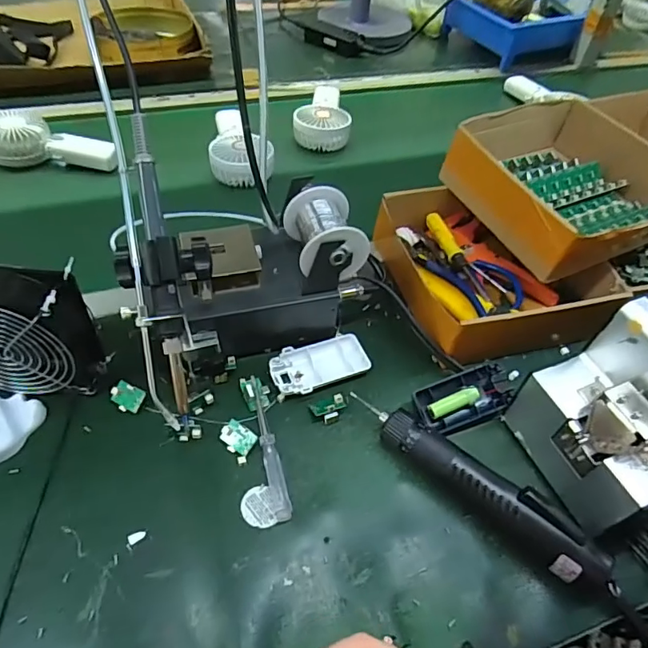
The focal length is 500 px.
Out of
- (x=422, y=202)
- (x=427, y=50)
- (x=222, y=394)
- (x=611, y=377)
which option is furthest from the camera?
(x=427, y=50)

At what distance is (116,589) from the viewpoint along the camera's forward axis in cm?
36.0

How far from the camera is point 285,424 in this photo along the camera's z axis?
1.494 feet

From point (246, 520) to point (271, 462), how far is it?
0.163 feet

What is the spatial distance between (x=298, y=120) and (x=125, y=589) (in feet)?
2.115

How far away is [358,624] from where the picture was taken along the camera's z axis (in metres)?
0.358

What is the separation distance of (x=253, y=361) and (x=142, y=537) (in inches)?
7.15

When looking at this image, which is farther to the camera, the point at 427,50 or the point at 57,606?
the point at 427,50

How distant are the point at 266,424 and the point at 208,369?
0.237 ft

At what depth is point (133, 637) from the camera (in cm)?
34.2

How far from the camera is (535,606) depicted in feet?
1.225

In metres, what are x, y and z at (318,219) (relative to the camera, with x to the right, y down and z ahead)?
(-0.005, -0.095, 0.456)

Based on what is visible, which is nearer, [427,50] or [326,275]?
[326,275]

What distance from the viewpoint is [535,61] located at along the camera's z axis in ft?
3.474

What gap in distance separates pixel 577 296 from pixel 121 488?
510 mm

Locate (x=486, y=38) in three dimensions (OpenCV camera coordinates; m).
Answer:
(0.323, -0.567, 0.989)

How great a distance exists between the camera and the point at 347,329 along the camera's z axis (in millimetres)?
533

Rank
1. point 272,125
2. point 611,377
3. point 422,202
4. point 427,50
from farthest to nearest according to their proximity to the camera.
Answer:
1. point 427,50
2. point 272,125
3. point 422,202
4. point 611,377

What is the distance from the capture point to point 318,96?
829 millimetres

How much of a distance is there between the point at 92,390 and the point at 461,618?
1.182ft

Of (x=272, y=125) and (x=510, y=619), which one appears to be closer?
(x=510, y=619)

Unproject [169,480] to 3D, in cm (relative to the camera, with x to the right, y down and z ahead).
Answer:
(-12.9, 13.1, 41.7)

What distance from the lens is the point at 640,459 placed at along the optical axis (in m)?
0.371
